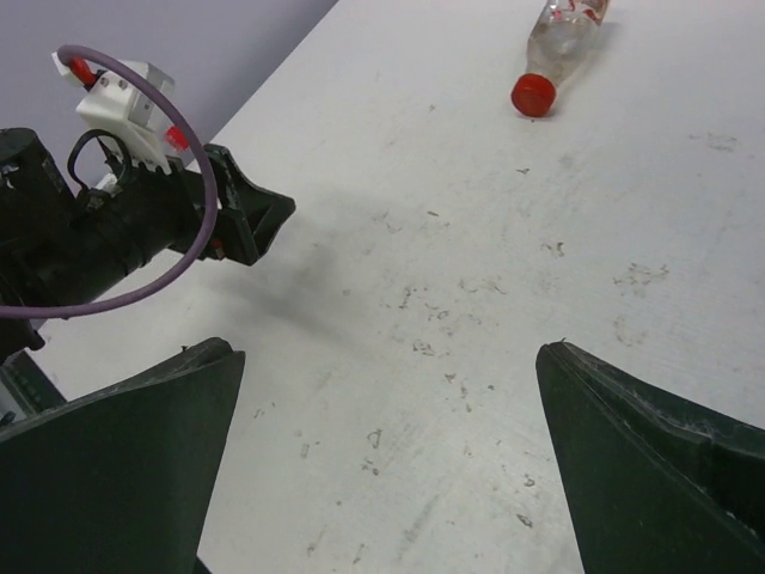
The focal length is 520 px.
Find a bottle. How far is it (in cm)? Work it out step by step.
Location: (564, 30)
Edges: (528, 38), (579, 64)
Apparent span = √((579 − 528)² + (64 − 38)²) = 57 px
True span ≈ 5.6 cm
Distance from the camera = focal length × true span / apparent span = 520 × 5.6 / 57 = 51.1 cm
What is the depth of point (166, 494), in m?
0.103
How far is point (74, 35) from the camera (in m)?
0.589
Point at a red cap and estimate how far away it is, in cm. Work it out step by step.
Location: (533, 95)
Edges: (514, 85), (551, 104)
Apparent span = √((551 − 514)² + (104 − 85)²) = 42 px
True span ≈ 3.9 cm
Distance from the camera = focal length × true span / apparent span = 520 × 3.9 / 42 = 48.3 cm
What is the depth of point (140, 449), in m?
0.093
